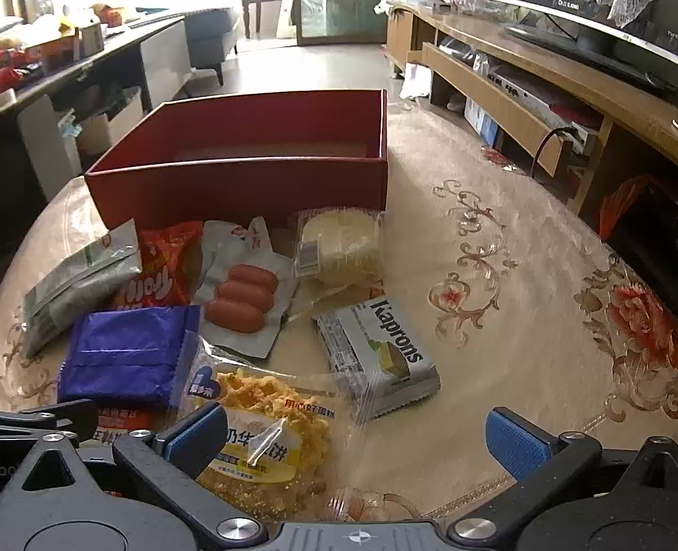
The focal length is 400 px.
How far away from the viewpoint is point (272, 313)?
10.70 inches

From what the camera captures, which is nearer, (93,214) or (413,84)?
(93,214)

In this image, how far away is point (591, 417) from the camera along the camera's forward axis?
209 millimetres

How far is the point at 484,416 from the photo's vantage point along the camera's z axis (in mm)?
218

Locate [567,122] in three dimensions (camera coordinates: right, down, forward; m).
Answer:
(0.302, -0.215, 0.452)

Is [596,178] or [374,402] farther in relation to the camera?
[596,178]

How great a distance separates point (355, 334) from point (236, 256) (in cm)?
11.4

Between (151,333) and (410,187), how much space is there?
0.897ft

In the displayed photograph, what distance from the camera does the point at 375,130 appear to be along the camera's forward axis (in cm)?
44.5

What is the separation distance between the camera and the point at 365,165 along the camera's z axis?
0.976 feet

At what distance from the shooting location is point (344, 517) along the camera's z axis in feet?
0.581

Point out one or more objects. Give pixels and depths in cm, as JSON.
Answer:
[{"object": "table", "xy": [511, 288], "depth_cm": 28.9}, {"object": "grey-green packet", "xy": [74, 288], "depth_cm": 26.2}, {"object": "yellow waffle pack", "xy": [264, 438], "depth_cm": 18.1}, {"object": "orange-red bag", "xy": [166, 266], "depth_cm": 28.3}, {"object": "red open box", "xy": [242, 185], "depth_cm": 31.8}, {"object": "purple foil pack", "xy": [128, 355], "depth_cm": 22.8}]

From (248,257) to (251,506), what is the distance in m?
0.185

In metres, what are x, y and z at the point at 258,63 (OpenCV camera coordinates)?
(-0.474, -1.234, 2.065)

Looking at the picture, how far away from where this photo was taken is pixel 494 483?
0.615 ft

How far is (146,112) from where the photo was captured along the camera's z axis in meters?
1.080

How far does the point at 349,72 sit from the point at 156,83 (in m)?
0.993

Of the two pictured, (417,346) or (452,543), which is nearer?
(452,543)
